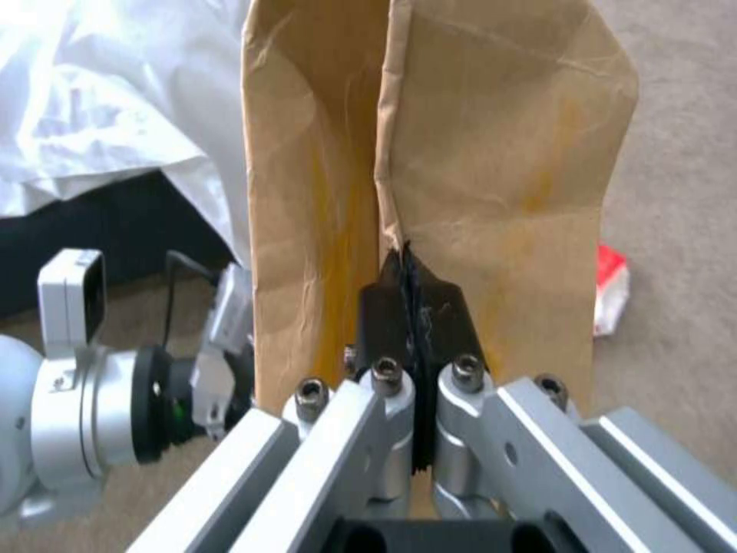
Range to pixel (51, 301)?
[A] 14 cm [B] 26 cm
B

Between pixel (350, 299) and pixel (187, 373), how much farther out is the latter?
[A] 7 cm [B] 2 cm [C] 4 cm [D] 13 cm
D

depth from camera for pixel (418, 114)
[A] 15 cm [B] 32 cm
A

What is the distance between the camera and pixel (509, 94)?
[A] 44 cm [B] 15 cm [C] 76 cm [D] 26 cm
B

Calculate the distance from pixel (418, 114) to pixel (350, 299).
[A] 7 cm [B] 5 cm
A

